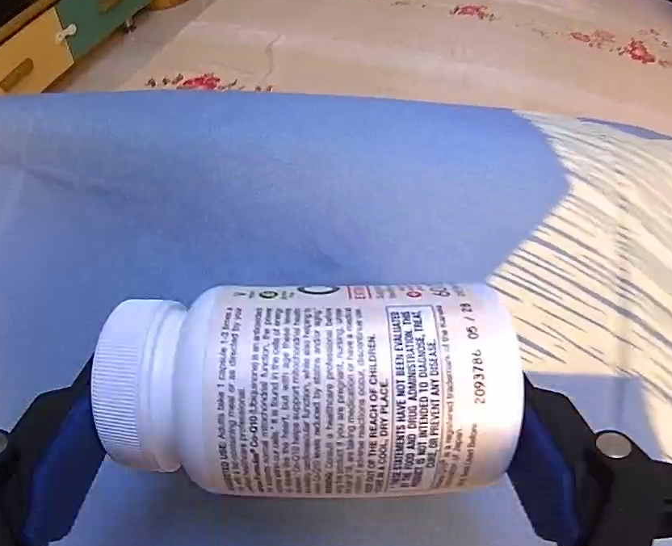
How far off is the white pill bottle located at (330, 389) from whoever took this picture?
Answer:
Roughly 8.5 cm.
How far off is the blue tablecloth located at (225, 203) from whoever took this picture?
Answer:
Roughly 20.1 cm.
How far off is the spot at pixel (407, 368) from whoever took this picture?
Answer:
Roughly 8.7 cm.
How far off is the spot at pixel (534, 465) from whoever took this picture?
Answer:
Roughly 8.2 cm.
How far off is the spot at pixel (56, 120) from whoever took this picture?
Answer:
Roughly 22.5 cm.
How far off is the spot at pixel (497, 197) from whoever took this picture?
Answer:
Roughly 18.9 cm.
